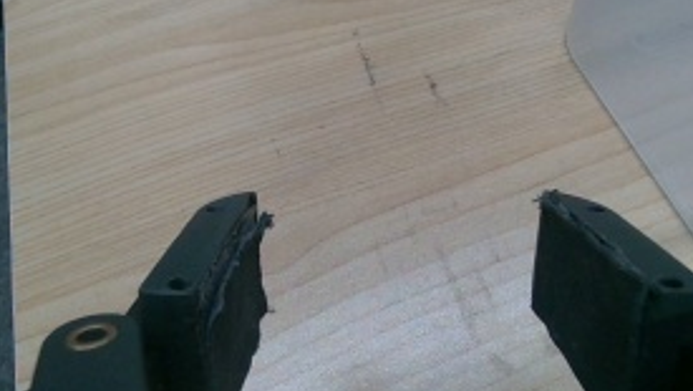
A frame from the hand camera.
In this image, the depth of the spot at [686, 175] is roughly 0.165 m.
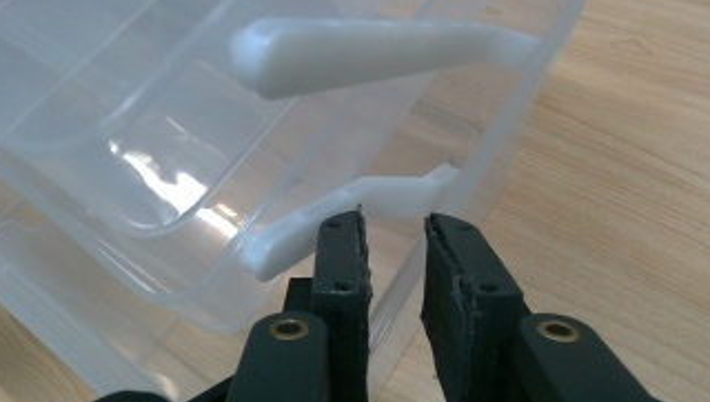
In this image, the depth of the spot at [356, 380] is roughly 0.078 m.
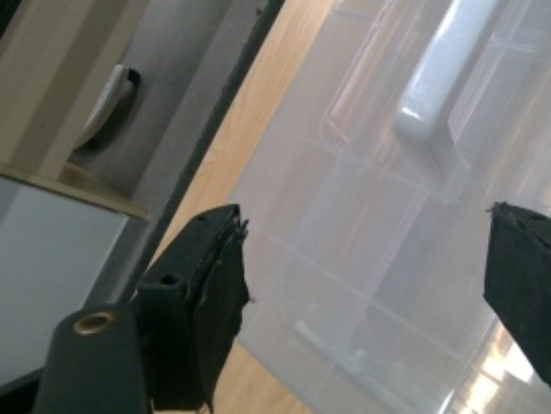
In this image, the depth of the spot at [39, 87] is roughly 1.247 m.
